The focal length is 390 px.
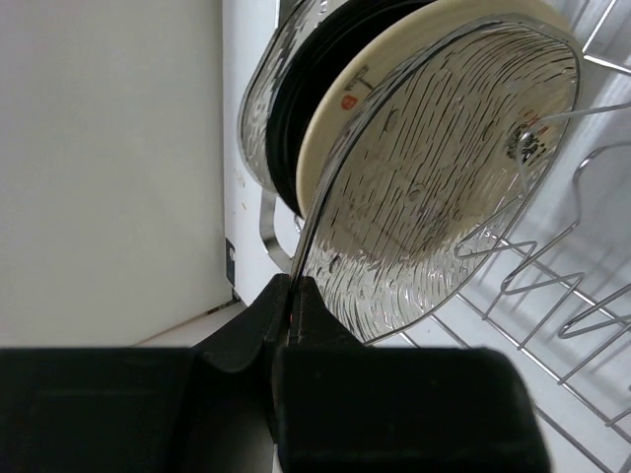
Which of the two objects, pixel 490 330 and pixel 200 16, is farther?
pixel 200 16

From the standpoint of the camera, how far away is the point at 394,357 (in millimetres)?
34

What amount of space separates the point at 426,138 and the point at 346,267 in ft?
0.208

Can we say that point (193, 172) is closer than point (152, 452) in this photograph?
No

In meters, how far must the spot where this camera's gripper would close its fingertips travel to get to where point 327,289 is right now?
0.025

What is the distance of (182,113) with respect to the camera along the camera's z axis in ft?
1.714

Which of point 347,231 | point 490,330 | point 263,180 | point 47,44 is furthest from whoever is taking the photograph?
point 47,44

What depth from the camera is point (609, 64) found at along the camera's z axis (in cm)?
19.5

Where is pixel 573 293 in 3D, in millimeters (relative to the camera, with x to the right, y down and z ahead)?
(169, 34, 244)

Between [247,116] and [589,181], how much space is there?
0.195 metres

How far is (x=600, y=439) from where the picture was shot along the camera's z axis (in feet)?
0.867

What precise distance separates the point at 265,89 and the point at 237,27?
1.069 feet

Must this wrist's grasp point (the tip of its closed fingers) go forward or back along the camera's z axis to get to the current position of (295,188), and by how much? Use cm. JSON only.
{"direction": "forward", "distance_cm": 5.2}

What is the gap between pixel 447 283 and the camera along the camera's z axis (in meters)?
0.225

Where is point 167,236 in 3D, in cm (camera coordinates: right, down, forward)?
(-23.0, -0.7, 63.0)

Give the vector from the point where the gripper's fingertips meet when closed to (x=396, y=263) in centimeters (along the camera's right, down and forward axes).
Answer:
(4.9, -0.5, 4.3)

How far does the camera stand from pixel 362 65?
157 millimetres

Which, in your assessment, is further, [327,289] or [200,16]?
[200,16]

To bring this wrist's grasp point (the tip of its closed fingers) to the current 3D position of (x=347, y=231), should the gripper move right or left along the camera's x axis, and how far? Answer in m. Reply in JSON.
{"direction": "right", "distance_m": 0.022}

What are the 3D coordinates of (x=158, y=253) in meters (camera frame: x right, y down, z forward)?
(-0.249, 0.022, 0.641)

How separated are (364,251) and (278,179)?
0.063m

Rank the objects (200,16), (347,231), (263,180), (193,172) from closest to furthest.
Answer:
(347,231)
(263,180)
(200,16)
(193,172)

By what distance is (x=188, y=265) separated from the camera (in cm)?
70.2

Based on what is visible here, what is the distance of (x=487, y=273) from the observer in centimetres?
29.2

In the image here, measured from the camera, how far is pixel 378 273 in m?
0.187

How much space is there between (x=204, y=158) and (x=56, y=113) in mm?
202

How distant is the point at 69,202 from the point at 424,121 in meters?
0.497
